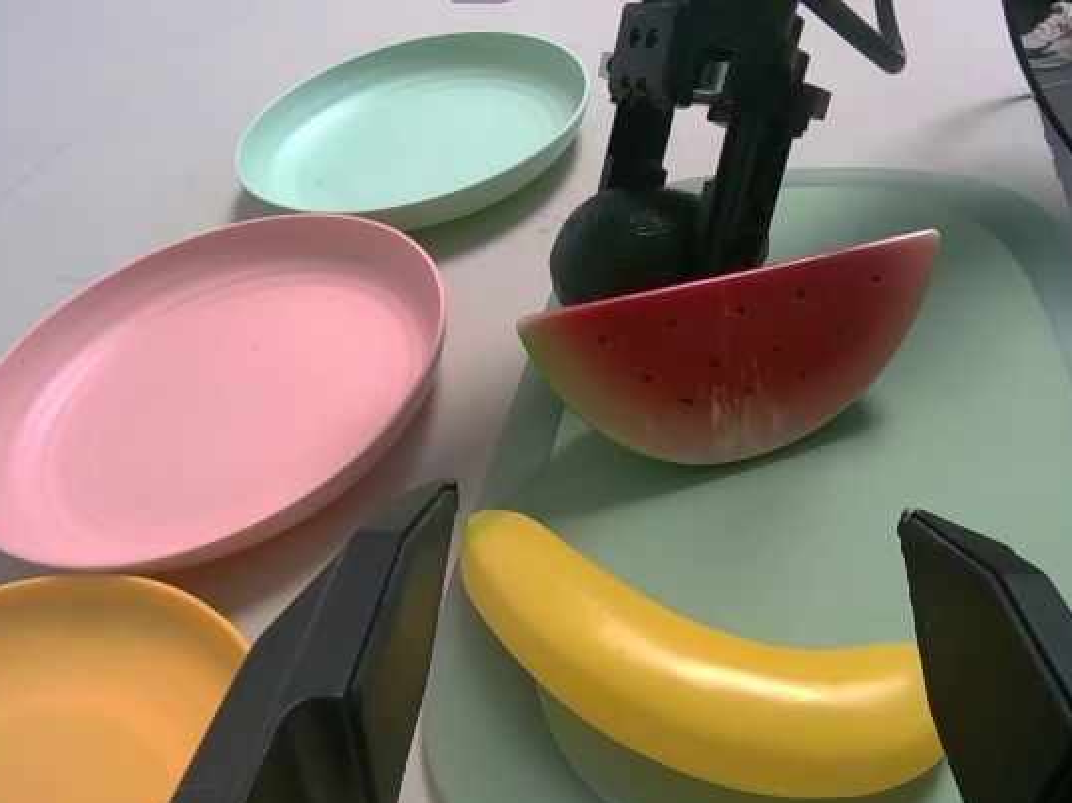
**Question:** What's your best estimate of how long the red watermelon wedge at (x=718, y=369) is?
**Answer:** 11.2 centimetres

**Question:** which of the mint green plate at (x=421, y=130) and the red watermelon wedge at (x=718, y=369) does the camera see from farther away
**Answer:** the mint green plate

